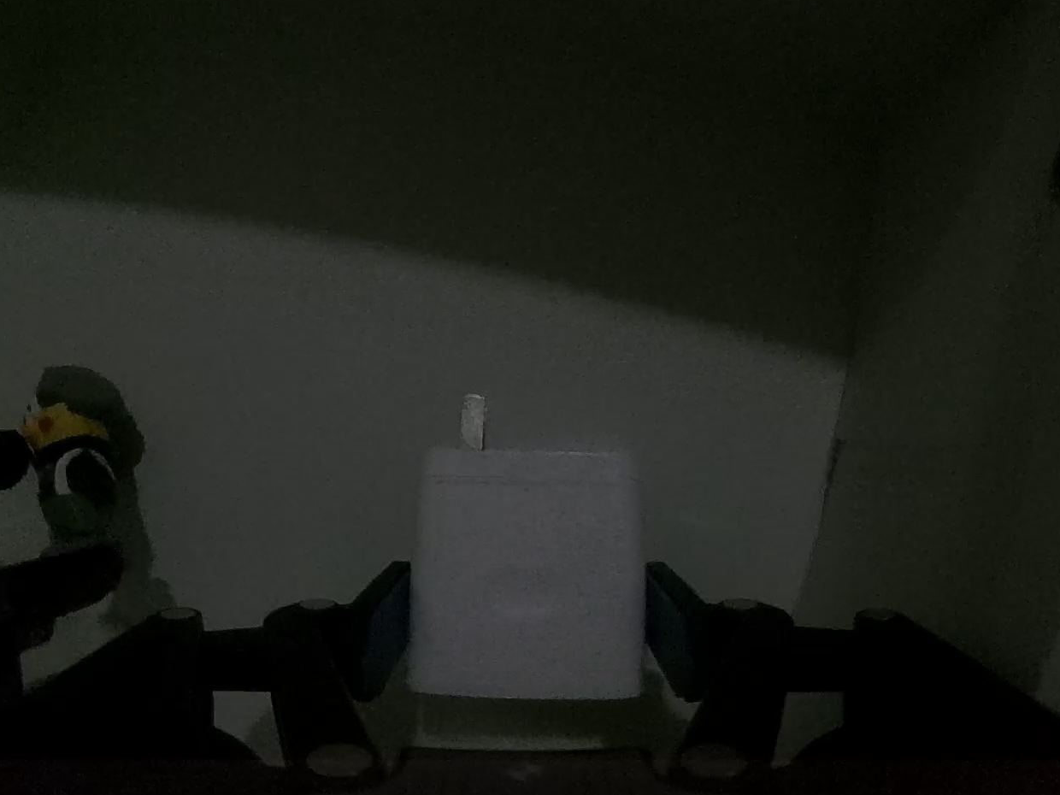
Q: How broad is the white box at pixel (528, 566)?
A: My estimate is 4.7 cm.
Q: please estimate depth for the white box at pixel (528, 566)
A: About 12.8 cm from the camera.
